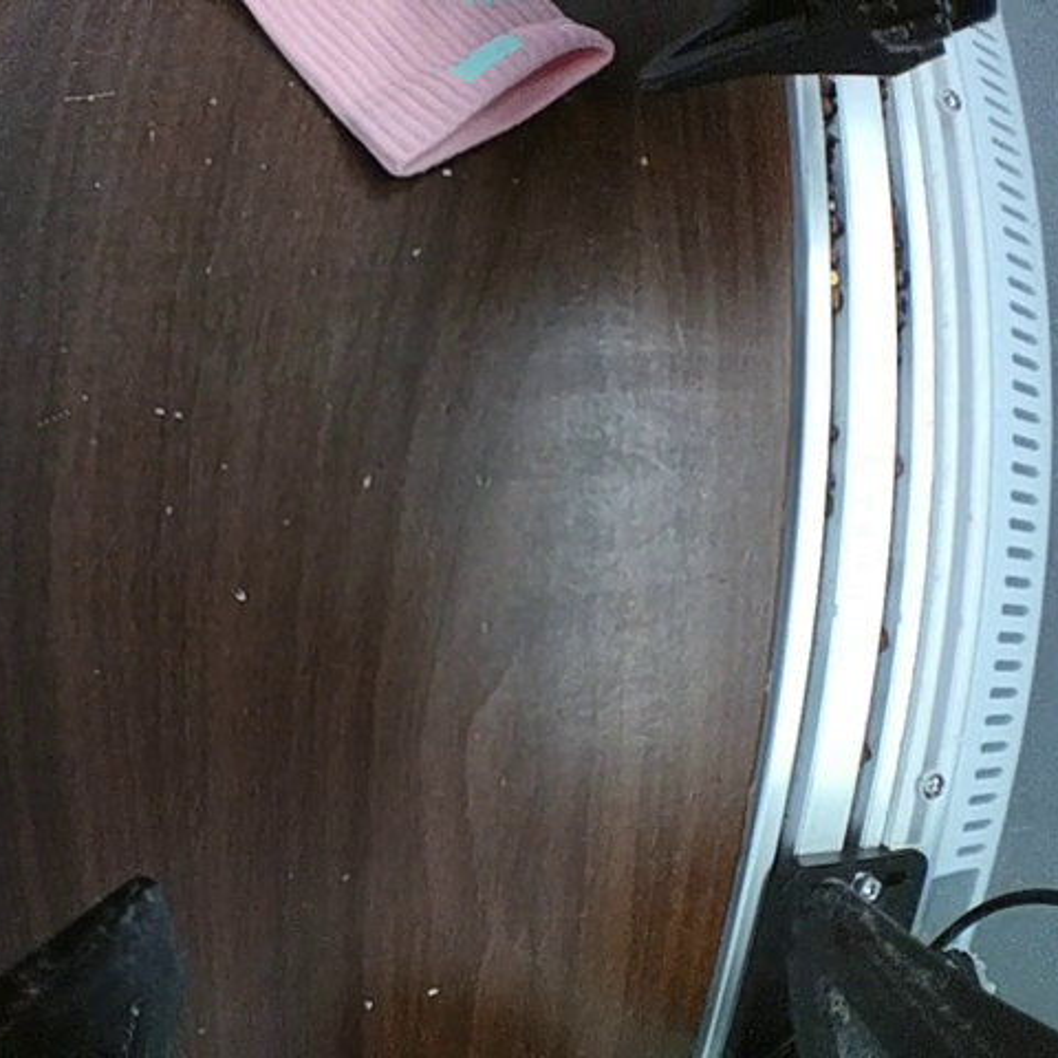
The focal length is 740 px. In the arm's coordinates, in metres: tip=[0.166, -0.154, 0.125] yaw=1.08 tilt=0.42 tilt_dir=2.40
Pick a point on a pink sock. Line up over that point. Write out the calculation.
Pink sock: at (426, 78)
Spot straight below the gripper: (439, 724)
Error right in the image ≈ -0.008 m
Error up in the image ≈ 0.194 m
Image right, in the arm's axes = (cos(yaw), sin(yaw)) = (cos(1.08), sin(1.08)) = (0.471, 0.882)
Image up, in the arm's axes = (-sin(yaw), cos(yaw)) = (-0.882, 0.471)
Move = error right * image right + error up * image up = -0.008 * (0.471, 0.882) + 0.194 * (-0.882, 0.471) = (-0.175, 0.084) m
Goal = tip + move = (0.166, -0.154) + (-0.175, 0.084) = (-0.009, -0.070) m
Length of the move = sqrt((-0.175)^2 + 0.084^2) = 0.194 m
Lined up before the move (within 0.02 m)? 0.194 >= 0.02, so no
